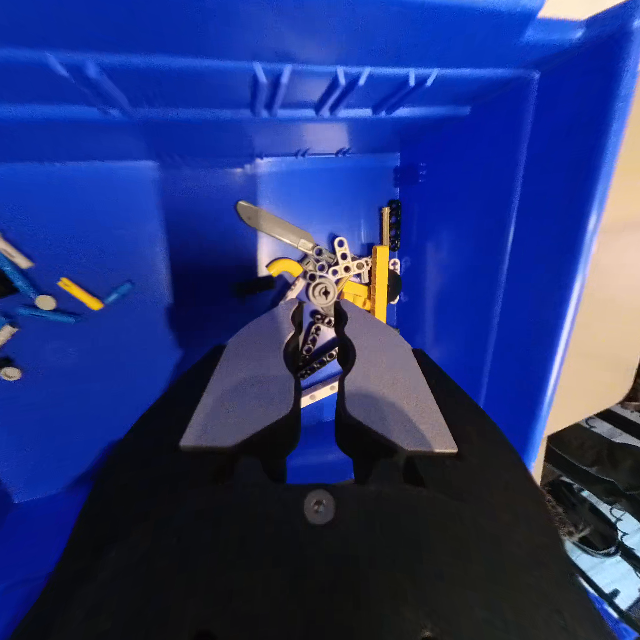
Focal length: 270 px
Of the surface at [565, 29] and the surface at [207, 290], the more distant from the viewpoint is the surface at [207, 290].
Of the surface at [53, 220] and the surface at [417, 53], the more distant from the viewpoint is the surface at [53, 220].
Of the surface at [343, 559] and the surface at [271, 451], the more distant from the viewpoint is the surface at [271, 451].
